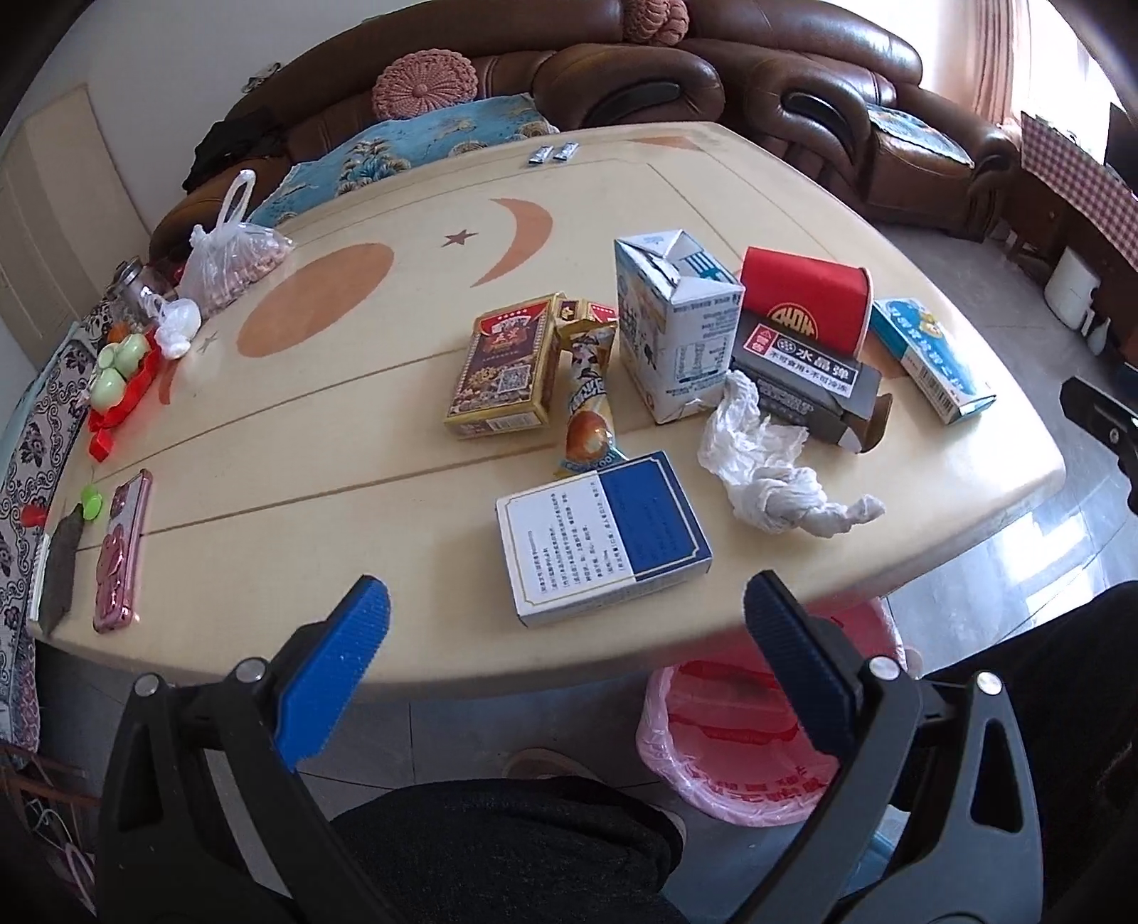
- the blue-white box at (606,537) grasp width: 84 millimeters.
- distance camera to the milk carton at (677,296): 175 millimeters.
